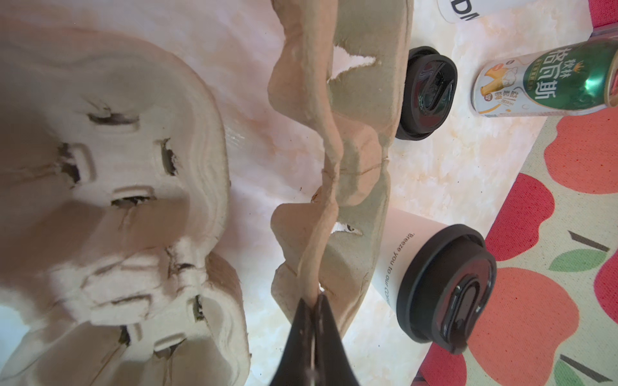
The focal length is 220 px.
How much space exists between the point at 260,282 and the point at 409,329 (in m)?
0.138

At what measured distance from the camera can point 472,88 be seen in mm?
291

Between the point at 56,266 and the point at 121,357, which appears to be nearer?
the point at 56,266

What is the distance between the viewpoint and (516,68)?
24.4 cm

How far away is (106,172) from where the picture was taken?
119 mm

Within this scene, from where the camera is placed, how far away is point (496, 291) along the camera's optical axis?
1.354 feet

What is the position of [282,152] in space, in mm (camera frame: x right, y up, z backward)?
(-27, 27, -199)

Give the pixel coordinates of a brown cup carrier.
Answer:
(361,100)

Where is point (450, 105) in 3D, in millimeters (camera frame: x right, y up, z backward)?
(152, 80, -238)

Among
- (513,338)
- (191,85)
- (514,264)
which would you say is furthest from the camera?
(514,264)

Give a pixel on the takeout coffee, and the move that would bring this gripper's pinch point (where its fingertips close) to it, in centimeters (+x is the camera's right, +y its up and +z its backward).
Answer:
[444, 287], offset (8.4, -1.1, -4.2)

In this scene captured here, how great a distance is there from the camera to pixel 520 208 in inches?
17.02

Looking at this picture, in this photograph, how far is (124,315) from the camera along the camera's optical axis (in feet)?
0.342

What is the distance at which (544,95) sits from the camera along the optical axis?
0.742 feet

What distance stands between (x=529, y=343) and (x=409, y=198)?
0.330 metres

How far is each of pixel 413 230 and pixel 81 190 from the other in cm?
21.1

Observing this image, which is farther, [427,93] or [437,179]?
[437,179]

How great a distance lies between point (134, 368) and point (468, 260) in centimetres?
24.1

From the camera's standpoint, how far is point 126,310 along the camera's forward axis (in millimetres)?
104
